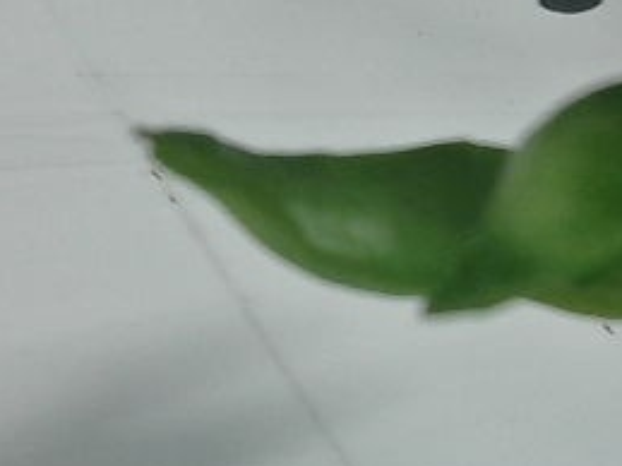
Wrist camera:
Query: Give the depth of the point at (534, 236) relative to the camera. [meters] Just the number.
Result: 0.116
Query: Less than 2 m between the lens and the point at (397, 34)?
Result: Yes
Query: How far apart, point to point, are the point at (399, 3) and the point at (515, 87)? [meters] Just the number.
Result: 0.094
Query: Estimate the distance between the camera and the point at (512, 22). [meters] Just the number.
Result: 0.792
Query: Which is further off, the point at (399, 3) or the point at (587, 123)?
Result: point at (399, 3)
